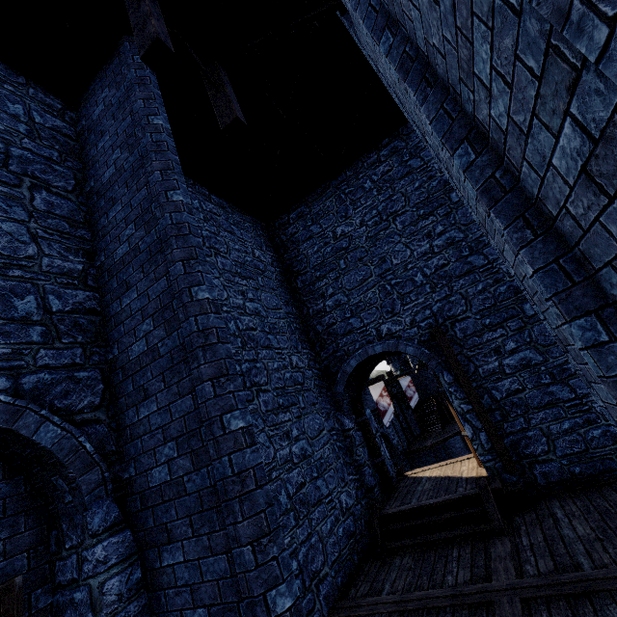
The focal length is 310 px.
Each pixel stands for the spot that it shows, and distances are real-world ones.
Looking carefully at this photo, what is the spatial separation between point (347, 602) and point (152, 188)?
7.35m

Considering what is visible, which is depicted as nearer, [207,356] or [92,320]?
[207,356]

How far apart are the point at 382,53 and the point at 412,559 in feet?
26.3

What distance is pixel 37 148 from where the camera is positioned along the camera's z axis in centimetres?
479

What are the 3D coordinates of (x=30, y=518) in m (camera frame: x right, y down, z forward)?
(-3.02, 2.28, 3.35)

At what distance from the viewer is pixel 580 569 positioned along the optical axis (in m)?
4.14

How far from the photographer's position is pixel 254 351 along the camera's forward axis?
702 centimetres

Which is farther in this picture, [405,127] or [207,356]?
[405,127]

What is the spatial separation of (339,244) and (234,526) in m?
8.22

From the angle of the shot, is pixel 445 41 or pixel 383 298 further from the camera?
pixel 383 298

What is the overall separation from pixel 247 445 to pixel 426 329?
6.38m

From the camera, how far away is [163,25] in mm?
4023

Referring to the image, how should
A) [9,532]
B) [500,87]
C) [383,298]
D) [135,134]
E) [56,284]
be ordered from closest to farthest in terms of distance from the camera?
[500,87], [9,532], [56,284], [135,134], [383,298]

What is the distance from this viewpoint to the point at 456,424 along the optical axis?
31875mm

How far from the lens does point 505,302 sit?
7387 millimetres

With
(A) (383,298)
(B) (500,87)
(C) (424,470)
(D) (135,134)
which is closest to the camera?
(B) (500,87)

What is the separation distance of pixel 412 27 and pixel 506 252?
2238mm

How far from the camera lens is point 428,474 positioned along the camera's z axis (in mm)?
8938

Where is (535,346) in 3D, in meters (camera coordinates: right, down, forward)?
(5.14, 0.86, 6.98)

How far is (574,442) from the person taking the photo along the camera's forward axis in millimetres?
6434

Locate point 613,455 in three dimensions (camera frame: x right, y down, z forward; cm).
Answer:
(606, 292, 612)

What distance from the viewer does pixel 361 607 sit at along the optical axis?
507cm

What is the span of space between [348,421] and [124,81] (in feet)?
29.3
